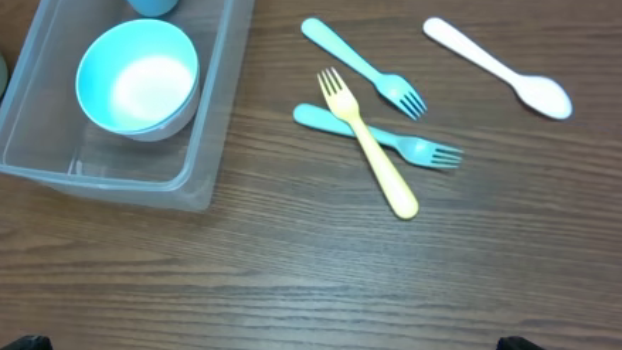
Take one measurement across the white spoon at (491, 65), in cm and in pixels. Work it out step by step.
True size ≈ 15.2 cm
Opposite edges: (424, 29), (571, 110)
Apparent size = sqrt((571 - 424)^2 + (110 - 29)^2) = 168 px
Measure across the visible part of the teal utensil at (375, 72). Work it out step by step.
True size ≈ 15.5 cm
Opposite edges: (308, 20), (424, 111)
Apparent size = sqrt((424 - 308)^2 + (111 - 20)^2) = 147 px
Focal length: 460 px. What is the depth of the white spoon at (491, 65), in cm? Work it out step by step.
Depth = focal length * true size / apparent size = 460 * 15.2 / 168 = 41.6 cm
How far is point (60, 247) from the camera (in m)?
0.455
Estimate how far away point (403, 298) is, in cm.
38.5
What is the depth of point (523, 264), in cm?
37.7
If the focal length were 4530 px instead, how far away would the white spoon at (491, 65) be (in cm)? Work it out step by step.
Depth = focal length * true size / apparent size = 4530 * 15.2 / 168 = 409.9 cm
